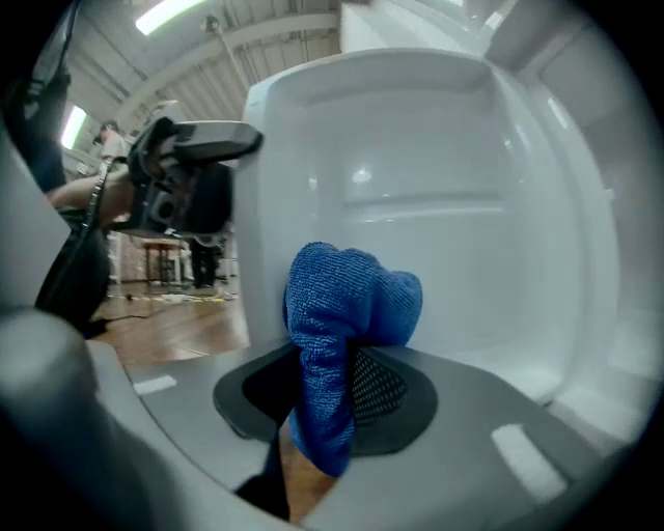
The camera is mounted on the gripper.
Q: Say the depth of pixel column 320, row 298.
A: Roughly 87 mm
Q: How far is pixel column 407, row 191 from me, looking through this camera?
A: Roughly 133 mm
Q: Could you check which is nearer to the camera, pixel column 210, row 135 or pixel column 306, row 163?
A: Pixel column 210, row 135
Q: Camera distance of pixel column 411, row 135?
A: Roughly 129 mm
Q: What's the camera's distance to pixel column 429, row 320?
A: Roughly 131 mm
Q: What's the camera depth reading for pixel column 328, row 169?
A: Roughly 148 mm
